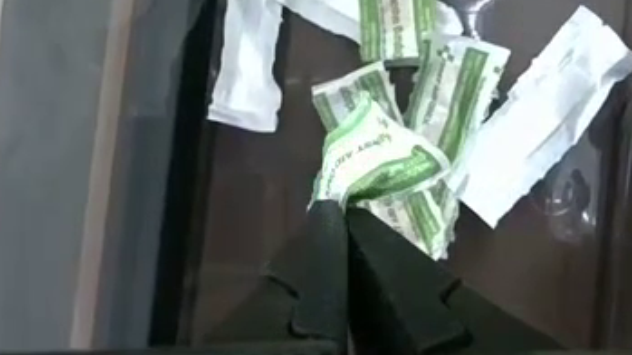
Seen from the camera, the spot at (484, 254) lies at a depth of 17 centimeters.
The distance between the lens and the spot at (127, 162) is 18 centimeters.
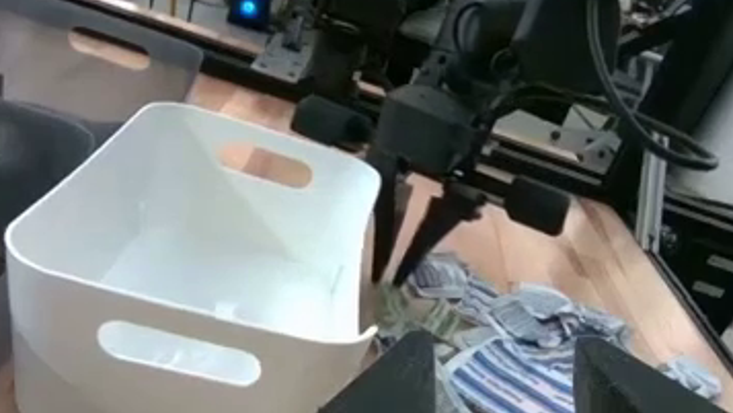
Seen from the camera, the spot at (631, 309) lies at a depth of 55 centimeters.
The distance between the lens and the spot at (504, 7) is 37 centimeters.
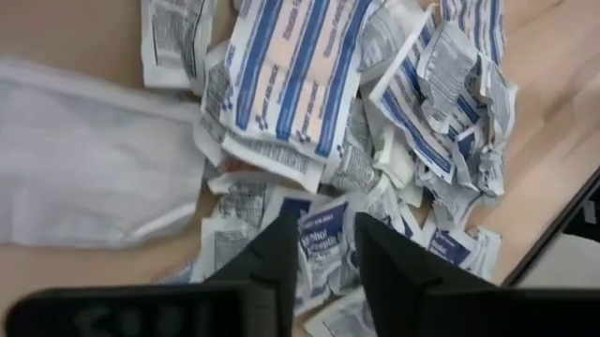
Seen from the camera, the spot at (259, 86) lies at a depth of 11 centimeters.
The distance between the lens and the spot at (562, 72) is 25 centimeters.
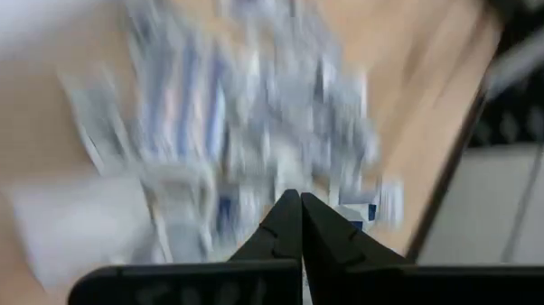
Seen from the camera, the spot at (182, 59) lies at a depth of 21 centimeters.
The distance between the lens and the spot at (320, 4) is 27 centimeters.
